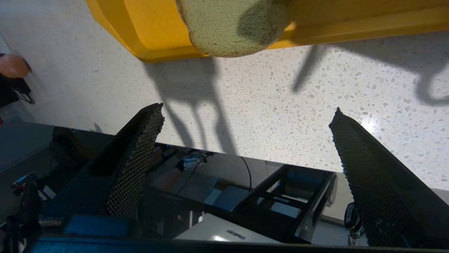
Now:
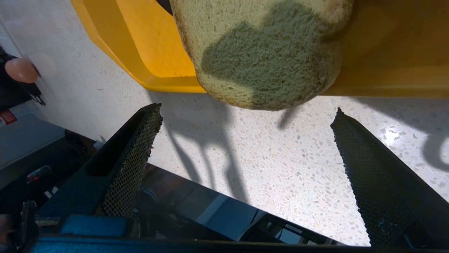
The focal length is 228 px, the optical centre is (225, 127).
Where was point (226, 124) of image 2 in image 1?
[213, 77]
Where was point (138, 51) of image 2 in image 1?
[134, 23]
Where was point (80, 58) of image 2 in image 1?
[76, 42]
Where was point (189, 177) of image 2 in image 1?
[182, 144]
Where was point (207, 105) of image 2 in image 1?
[196, 62]
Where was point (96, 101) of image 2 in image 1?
[91, 85]
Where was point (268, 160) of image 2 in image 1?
[250, 103]
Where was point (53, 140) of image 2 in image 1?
[37, 151]
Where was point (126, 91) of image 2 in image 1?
[122, 66]
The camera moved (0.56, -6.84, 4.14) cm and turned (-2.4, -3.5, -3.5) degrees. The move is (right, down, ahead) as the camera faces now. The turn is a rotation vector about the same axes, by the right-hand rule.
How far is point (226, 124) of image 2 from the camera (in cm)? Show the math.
In image 1: (213, 77)
Lens distortion: small
Without the rotation = (213, 77) rotated by (2.4, 3.5, 3.5) degrees = (230, 67)
Parallax in y = 67 - 124 = -57 px
Pixels from centre = 67 - 127 = -60 px
Depth = (focal length * move down - pixels from centre * move ahead) / parallax = (228 * (-6.84) - (-60) * 4.14) / (-57) = (-1559.52 - (-248.4)) / (-57) = -1311.12 / (-57) = 23.0 cm
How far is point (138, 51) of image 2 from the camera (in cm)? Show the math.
In image 1: (134, 23)
Lens distortion: small
Without the rotation = (134, 23) rotated by (2.4, 3.5, 3.5) degrees = (155, 9)
Parallax in y = 9 - 51 = -42 px
Pixels from centre = 9 - 127 = -118 px
Depth = (focal length * move down - pixels from centre * move ahead) / parallax = (228 * (-6.84) - (-118) * 4.14) / (-42) = (-1559.52 - (-488.52)) / (-42) = -1071 / (-42) = 25.5 cm
